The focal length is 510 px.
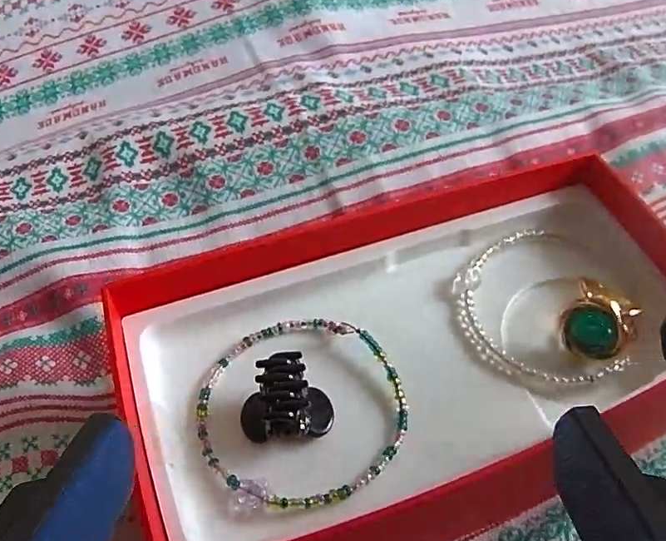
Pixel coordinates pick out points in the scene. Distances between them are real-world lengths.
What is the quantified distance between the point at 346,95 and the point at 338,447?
18.7 centimetres

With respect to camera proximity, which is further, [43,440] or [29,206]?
[29,206]

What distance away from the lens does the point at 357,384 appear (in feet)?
0.58

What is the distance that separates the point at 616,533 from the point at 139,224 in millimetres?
219

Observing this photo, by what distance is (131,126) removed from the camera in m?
0.28

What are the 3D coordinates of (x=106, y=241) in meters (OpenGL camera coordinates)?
(-0.095, 0.011, -0.240)

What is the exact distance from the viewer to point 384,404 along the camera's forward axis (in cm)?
17.3

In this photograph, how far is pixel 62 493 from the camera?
0.279ft

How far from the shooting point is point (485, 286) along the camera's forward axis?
0.20 metres

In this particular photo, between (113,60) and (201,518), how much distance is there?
0.912 ft

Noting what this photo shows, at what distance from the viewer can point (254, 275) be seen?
19.4 cm

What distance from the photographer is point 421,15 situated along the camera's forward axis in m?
0.35

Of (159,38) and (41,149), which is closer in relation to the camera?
(41,149)

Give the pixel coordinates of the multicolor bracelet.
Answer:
(302,407)

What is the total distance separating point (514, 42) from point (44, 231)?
289 mm

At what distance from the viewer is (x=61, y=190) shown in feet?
0.85

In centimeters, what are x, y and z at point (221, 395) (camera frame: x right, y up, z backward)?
(-3.3, -3.7, -17.4)

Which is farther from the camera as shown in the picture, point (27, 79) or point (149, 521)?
point (27, 79)
